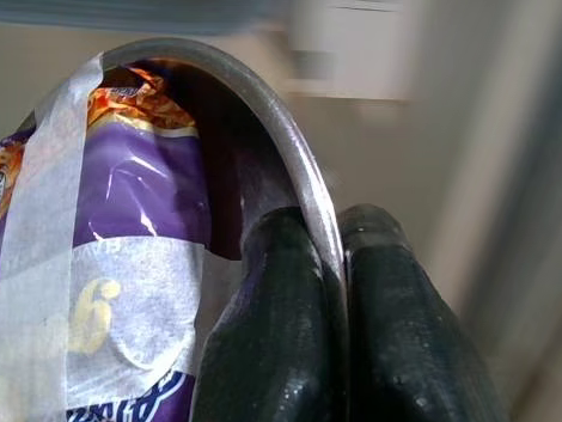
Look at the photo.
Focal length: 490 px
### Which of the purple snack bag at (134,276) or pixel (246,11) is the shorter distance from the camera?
purple snack bag at (134,276)

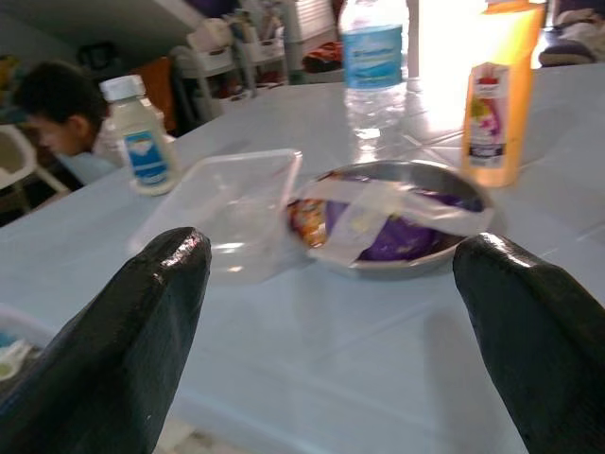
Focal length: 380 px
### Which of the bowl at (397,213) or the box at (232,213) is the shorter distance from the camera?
bowl

